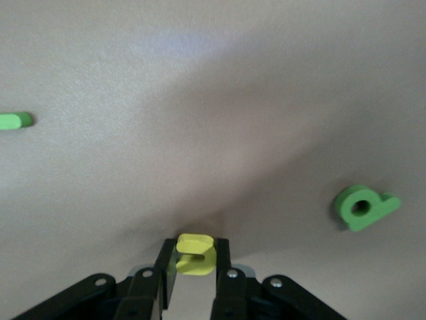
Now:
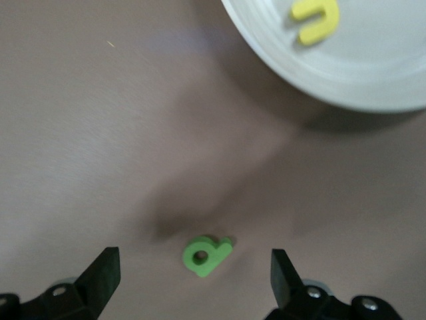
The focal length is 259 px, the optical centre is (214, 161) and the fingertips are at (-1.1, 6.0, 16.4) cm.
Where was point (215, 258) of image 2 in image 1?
[379, 211]
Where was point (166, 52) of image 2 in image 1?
out of view
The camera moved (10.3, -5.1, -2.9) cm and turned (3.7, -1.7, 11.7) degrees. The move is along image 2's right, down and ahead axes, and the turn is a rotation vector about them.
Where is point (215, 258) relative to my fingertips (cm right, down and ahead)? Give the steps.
In image 1: (379, 211)
Lens distortion: small
Without the rotation = (379, 211) rotated by (-3.7, 1.7, -11.7) degrees = (401, 193)
Disparity in x = 401 − 215 = 186 px
Pixels from centre = 401 − 214 = 187 px
Depth = (focal length × move right − pixels from centre × move ahead) ÷ disparity = (259 × 10.3 − 187 × (-2.9)) ÷ 186 = (2667.7 − (-542.3)) ÷ 186 = 3210 ÷ 186 = 17.3 cm
Right of the camera = (x − centre x) × depth ÷ focal length = (215 − 214) × 17.3 ÷ 259 = 0.1 cm
Down from the camera = (y − centre y) × depth ÷ focal length = (258 − 161) × 17.3 ÷ 259 = 6.5 cm
From the fingertips = (right, down, depth) − fingertips = (0.1, 6.5, 17.3) − (-1.1, 6.0, 16.4) = (1.2, 0.5, 0.9) cm
Is that point where the fingertips would close? maybe
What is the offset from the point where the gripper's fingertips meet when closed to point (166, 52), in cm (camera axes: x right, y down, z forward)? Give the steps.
In image 1: out of view, so can't triangulate
Depth ≈ 15.5 cm
Right of the camera = (x − centre x) × depth ÷ focal length = (166 − 214) × 15.5 ÷ 259 = -2.9 cm
Down from the camera = (y − centre y) × depth ÷ focal length = (52 − 161) × 15.5 ÷ 259 = -6.5 cm
From the fingertips = (right, down, depth) − fingertips = (-2.9, -6.5, 15.5) − (-1.1, 6.0, 16.4) = (-1.8, -12.5, -0.9) cm
Is that point where the fingertips would close? no
